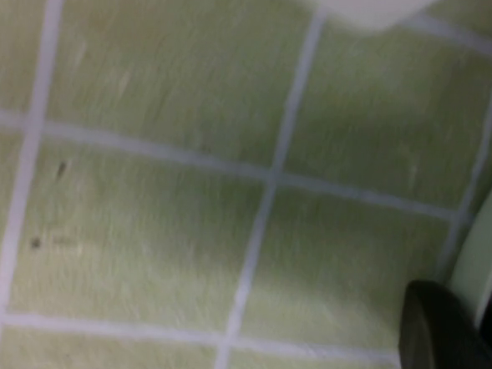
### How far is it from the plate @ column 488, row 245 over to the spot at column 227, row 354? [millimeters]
65 mm

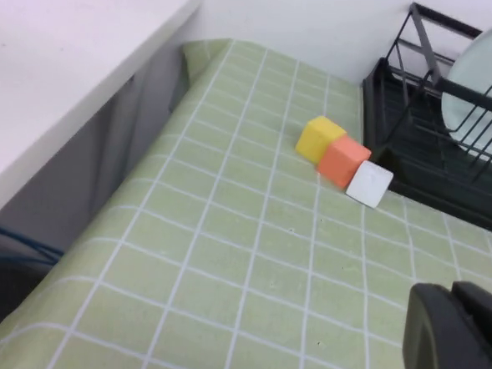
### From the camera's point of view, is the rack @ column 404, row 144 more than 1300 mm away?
no

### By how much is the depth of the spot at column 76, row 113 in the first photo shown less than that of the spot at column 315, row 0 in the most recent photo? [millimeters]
629 mm

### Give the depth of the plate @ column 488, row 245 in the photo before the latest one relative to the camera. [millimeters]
115 mm

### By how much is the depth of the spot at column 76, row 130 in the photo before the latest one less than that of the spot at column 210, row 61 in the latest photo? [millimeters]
652 mm

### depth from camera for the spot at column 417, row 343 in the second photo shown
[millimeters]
104 mm

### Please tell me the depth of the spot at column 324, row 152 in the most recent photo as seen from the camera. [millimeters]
528 mm

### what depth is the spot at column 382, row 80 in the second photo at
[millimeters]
726 mm

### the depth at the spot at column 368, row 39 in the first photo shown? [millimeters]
113 mm

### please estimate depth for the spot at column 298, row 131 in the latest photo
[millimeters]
589 mm

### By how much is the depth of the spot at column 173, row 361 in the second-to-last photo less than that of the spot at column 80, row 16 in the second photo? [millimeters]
436 mm

